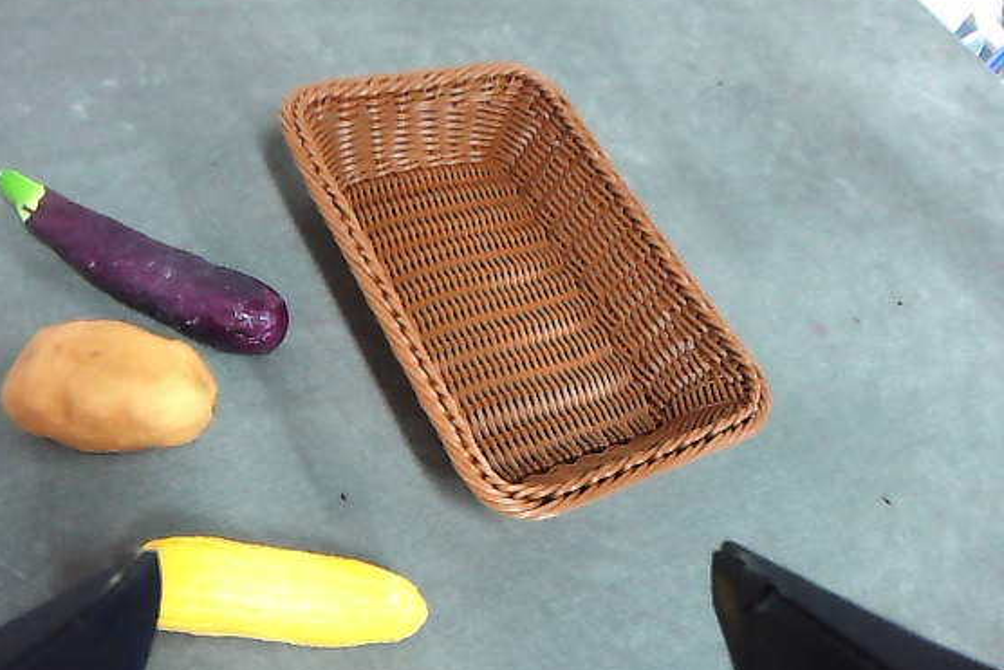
I'd like the distance from the camera to the basket. [inches] -> I'd say 19.8 in.
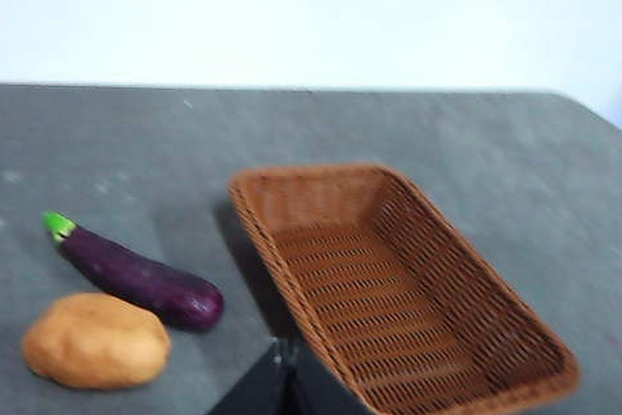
I'd like the distance from the camera to the basket. [inches] -> I'd say 21.2 in.
